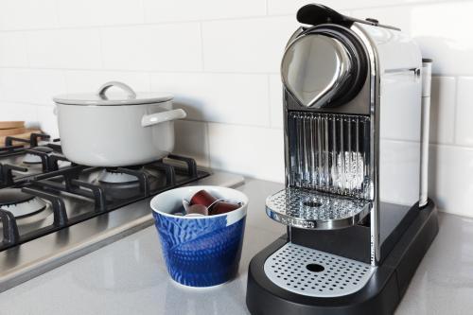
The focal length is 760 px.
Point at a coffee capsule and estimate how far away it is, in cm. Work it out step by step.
Pixel: (223, 207)
Edge pixels: (209, 210), (240, 204)
Apparent size = sqrt((240 - 209)^2 + (210 - 204)^2) = 32 px
Physical size: about 3.8 cm
Distance = focal length * physical size / apparent size = 760 * 3.8 / 32 = 90.2 cm
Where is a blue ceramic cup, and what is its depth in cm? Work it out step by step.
Pixel: (200, 237)
Edge pixels: (177, 188), (221, 283)
Apparent size = sqrt((221 - 177)^2 + (283 - 188)^2) = 105 px
Physical size: about 12.0 cm
Distance = focal length * physical size / apparent size = 760 * 12.0 / 105 = 86.9 cm
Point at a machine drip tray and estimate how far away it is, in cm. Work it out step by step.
Pixel: (316, 271)
Edge pixels: (264, 265), (369, 279)
Apparent size = sqrt((369 - 264)^2 + (279 - 265)^2) = 106 px
Physical size: about 11.8 cm
Distance = focal length * physical size / apparent size = 760 * 11.8 / 106 = 84.6 cm
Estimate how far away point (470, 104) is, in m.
1.047
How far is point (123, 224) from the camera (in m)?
1.045
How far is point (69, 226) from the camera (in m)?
1.035
